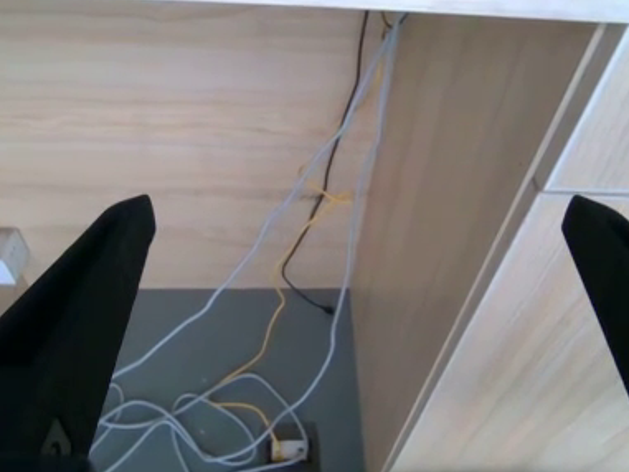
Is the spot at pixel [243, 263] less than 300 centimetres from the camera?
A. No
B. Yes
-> B.
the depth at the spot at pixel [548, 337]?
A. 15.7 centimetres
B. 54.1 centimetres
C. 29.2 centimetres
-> B.
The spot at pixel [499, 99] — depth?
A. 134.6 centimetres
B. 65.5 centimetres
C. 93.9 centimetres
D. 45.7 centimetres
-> D.
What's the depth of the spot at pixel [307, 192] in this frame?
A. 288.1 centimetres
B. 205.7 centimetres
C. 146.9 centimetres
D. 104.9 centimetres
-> D.
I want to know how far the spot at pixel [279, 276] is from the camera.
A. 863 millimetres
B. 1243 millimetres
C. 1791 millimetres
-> B.
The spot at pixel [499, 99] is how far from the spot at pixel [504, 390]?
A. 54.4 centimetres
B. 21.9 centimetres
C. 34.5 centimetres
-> C.
